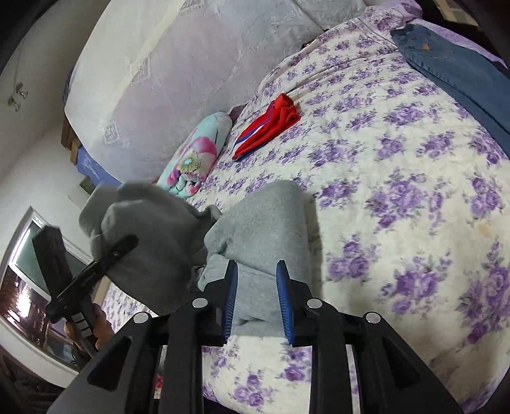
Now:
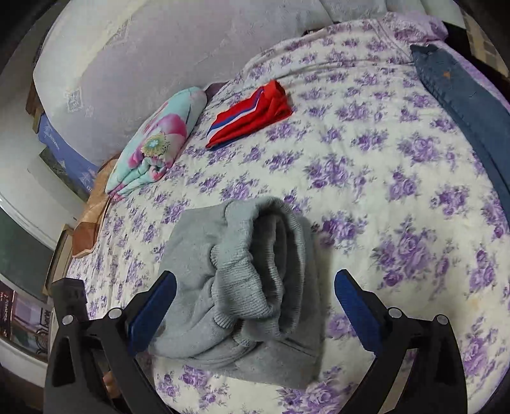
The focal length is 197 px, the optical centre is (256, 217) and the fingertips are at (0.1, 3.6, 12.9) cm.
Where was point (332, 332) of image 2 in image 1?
[332, 275]
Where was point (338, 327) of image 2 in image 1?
[337, 269]
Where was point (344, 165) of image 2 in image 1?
[339, 145]
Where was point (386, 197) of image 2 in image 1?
[375, 159]
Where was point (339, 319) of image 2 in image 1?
[338, 262]
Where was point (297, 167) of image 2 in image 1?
[302, 156]
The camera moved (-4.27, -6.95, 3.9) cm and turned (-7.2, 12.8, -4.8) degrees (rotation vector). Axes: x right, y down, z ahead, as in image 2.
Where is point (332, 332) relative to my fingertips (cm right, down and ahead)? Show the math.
Match in image 1: (332, 275)
Lens distortion: too large to triangulate
Depth ≈ 14.9 cm
Right of the camera ≈ 7.1 cm
Down from the camera ≈ 10.7 cm
Offset = (right, down, depth) − fingertips = (7.1, 10.7, 14.9) − (0.1, 3.6, 12.9) = (7.0, 7.1, 2.0) cm
Would closing now pinch that exact spot? no
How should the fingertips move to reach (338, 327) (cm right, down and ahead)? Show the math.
Match in image 1: (337, 269)
Lens distortion: too large to triangulate
Depth ≈ 14.9 cm
Right of the camera ≈ 7.6 cm
Down from the camera ≈ 10.1 cm
Offset = (right, down, depth) − fingertips = (7.6, 10.1, 14.9) − (0.1, 3.6, 12.9) = (7.5, 6.5, 2.0) cm
Would closing now pinch that exact spot? no
